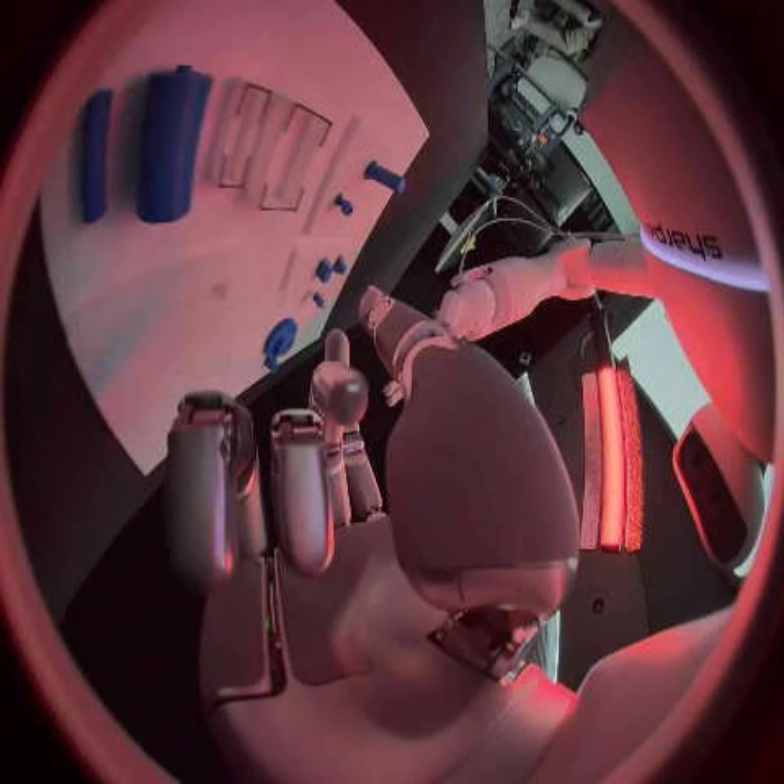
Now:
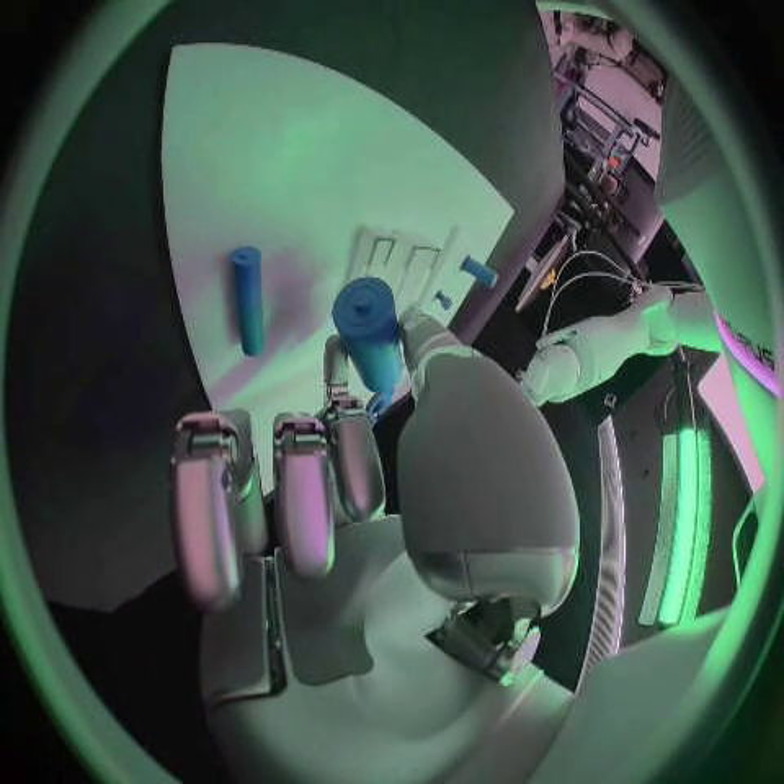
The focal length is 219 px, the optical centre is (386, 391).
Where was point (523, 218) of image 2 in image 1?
[440, 148]
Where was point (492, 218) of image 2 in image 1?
[404, 130]
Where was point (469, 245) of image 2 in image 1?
[376, 150]
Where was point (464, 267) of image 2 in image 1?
[370, 171]
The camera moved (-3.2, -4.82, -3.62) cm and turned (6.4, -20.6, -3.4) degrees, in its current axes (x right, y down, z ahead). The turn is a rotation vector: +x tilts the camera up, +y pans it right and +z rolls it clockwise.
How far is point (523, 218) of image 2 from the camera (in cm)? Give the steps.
In image 1: (440, 148)
Lens distortion: too large to triangulate
Depth by eye ≈ 31.0 cm
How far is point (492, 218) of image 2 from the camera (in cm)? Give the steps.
In image 1: (404, 130)
Lens distortion: too large to triangulate
Depth by eye ≈ 23.1 cm
